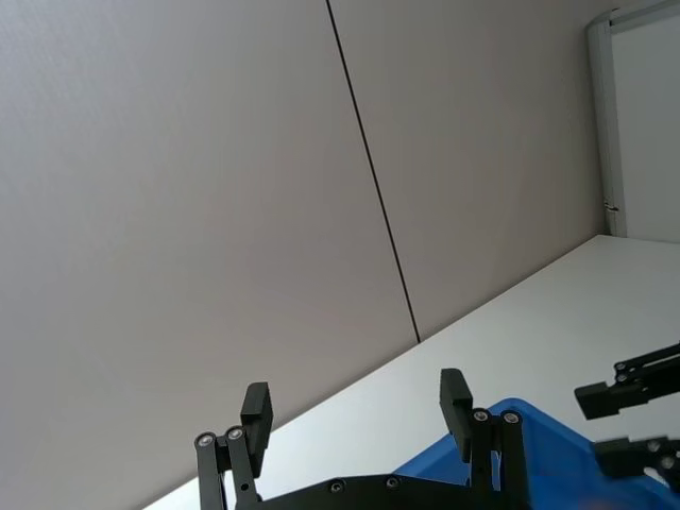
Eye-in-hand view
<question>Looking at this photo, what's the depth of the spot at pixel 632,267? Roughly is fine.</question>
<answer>64 cm</answer>
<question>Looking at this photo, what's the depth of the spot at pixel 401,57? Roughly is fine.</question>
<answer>53 cm</answer>
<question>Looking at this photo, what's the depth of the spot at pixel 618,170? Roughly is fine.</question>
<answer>71 cm</answer>
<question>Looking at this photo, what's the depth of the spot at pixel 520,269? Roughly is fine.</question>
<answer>69 cm</answer>
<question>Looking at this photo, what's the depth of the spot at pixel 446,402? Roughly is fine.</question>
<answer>16 cm</answer>
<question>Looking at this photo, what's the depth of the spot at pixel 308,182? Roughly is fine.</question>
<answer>49 cm</answer>
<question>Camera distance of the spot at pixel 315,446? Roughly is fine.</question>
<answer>46 cm</answer>
